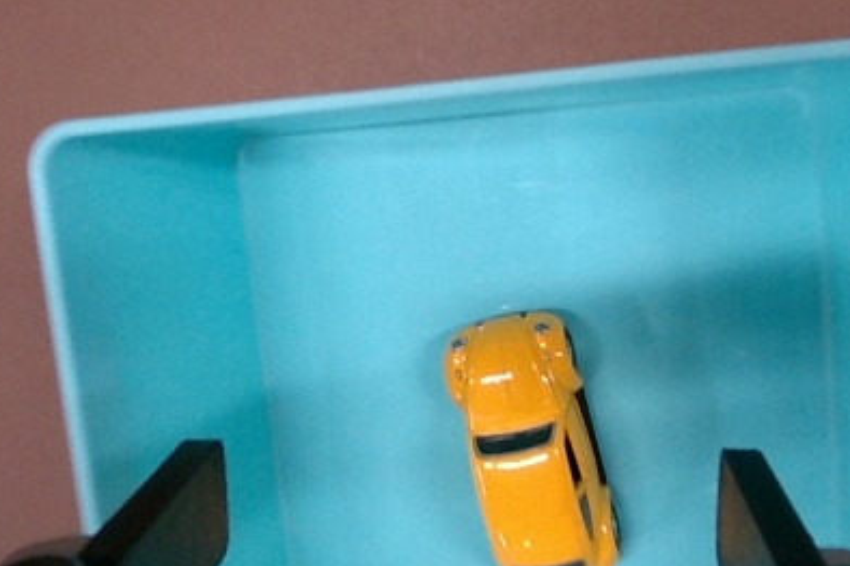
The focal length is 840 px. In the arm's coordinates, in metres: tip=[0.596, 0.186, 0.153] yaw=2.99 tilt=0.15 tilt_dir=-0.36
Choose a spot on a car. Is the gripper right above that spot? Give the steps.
Car: pixel (512, 376)
Going straight down, the gripper lands at: (557, 329)
Offset right in the image ≈ -0.016 m
Offset up in the image ≈ -0.015 m
Image right, in the arm's axes = (cos(yaw), sin(yaw)) = (cos(2.99), sin(2.99)) = (-0.989, 0.151)
Image up, in the arm's axes = (-sin(yaw), cos(yaw)) = (-0.151, -0.989)
Move = offset right × image right + offset up × image up = -0.016 × (-0.989, 0.151) + (-0.015) × (-0.151, -0.989) = (0.018, 0.012) m
New position = tip + move = (0.596, 0.186) + (0.018, 0.012) = (0.614, 0.198) m
Distance to move = √(0.018² + 0.012²) = 0.022 m
Lined up (within 0.02 m)? 0.022 ≥ 0.02, so no
